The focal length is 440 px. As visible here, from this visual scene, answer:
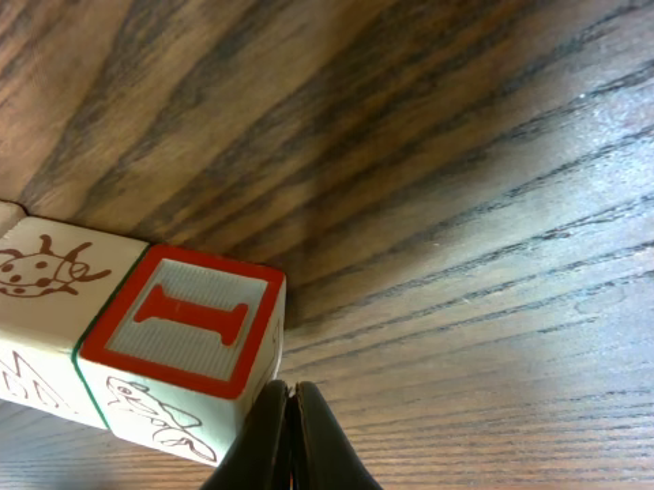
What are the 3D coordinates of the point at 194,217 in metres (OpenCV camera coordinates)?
(-0.026, -0.006, 0.085)

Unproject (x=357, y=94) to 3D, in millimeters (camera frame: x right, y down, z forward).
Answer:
(4, -22, 64)

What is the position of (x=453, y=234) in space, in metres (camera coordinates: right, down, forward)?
(0.021, -0.002, 0.078)

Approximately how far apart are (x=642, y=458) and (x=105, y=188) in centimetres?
13.7

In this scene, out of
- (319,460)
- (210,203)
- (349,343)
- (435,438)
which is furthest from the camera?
(435,438)

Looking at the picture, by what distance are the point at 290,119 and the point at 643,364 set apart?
82 mm

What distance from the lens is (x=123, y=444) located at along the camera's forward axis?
176 mm

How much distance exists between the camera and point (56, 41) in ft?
0.216

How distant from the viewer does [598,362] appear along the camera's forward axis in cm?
9.3

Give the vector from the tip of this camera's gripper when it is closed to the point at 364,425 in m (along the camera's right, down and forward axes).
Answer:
(0.019, 0.017, 0.032)

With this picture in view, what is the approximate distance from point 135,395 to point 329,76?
0.061 meters

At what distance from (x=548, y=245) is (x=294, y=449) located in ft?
0.180

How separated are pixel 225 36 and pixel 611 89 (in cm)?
5.1

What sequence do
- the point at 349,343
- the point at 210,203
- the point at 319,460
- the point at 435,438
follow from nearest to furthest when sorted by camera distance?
the point at 319,460 → the point at 210,203 → the point at 349,343 → the point at 435,438

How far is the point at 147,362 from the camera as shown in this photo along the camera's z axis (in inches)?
2.80

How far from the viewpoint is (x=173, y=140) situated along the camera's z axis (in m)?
0.074

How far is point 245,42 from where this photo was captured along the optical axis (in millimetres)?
62

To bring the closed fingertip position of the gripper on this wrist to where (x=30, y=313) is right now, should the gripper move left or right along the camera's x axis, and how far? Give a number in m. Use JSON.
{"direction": "left", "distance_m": 0.044}

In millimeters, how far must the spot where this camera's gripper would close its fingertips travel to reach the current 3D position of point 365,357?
22

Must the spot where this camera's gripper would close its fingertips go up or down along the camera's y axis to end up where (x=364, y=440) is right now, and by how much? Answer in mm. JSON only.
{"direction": "down", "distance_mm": 24}

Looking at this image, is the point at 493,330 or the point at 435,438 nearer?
the point at 493,330

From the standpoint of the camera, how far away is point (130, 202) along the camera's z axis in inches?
3.37

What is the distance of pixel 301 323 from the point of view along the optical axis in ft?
0.332

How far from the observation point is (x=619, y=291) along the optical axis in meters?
0.080

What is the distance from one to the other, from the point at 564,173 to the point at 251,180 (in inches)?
1.93

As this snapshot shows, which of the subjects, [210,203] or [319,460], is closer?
[319,460]

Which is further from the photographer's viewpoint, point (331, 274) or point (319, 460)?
point (331, 274)
